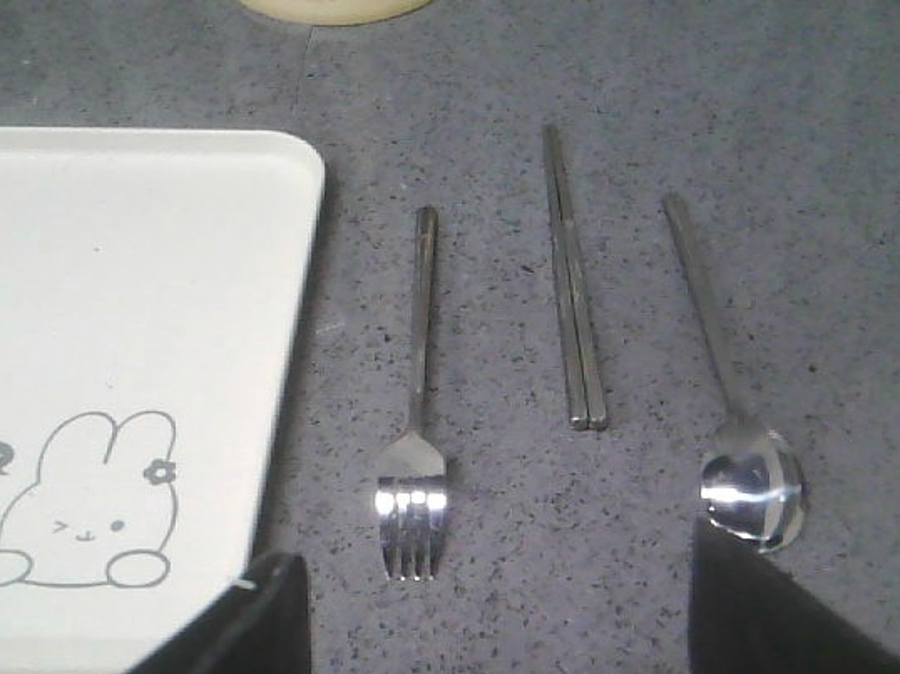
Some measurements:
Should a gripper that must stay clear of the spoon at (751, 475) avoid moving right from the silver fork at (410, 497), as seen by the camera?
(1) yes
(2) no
(1) yes
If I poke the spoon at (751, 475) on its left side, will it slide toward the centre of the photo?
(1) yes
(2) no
(2) no
